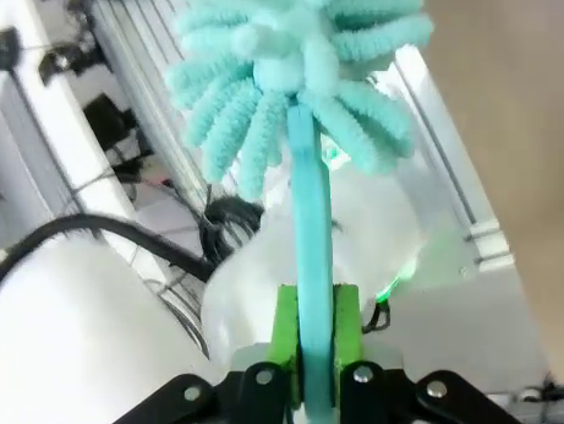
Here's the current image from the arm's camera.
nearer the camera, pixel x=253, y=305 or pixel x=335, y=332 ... pixel x=335, y=332
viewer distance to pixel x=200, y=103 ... 116 millimetres
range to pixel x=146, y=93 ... 656 millimetres
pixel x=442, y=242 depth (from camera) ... 462 millimetres
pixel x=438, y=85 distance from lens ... 269 millimetres
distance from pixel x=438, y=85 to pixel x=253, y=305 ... 201 millimetres
